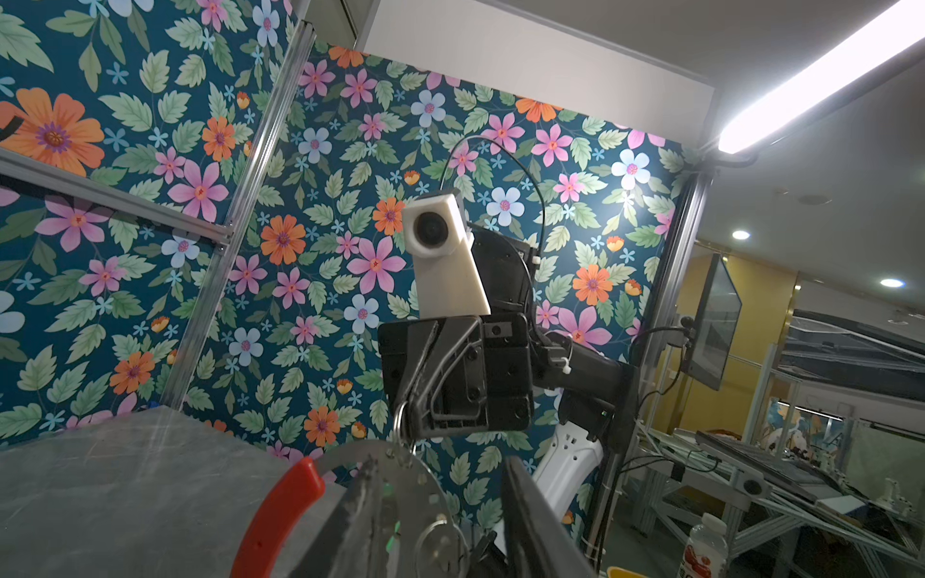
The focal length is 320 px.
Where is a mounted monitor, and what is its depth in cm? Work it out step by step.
Position in the image: (720, 304)
Endpoints: (699, 380), (728, 273)
Size in pixels = √((728 − 699)² + (380 − 273)²) = 111 px
Real size ≈ 20.1 cm
Distance from the camera = focal length × real size / size in pixels = 320 × 20.1 / 111 = 57.9 cm
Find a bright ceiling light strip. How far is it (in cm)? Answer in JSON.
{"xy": [814, 87], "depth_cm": 46.6}
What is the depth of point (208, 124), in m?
0.673
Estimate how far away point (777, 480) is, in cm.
46.5
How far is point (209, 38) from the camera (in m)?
0.616
